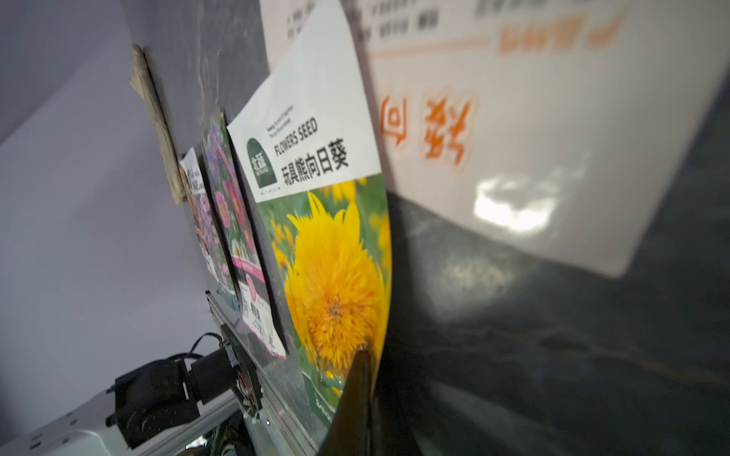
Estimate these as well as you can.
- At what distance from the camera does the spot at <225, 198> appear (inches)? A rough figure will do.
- approximately 9 inches
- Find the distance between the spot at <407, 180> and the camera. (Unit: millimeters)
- approximately 64 millimeters
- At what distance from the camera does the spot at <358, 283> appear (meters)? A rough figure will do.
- approximately 0.09 meters
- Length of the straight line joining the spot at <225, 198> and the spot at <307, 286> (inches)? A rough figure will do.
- approximately 6 inches
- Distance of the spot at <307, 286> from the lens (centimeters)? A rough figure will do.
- approximately 12 centimeters
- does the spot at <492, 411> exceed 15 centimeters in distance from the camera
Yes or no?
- no
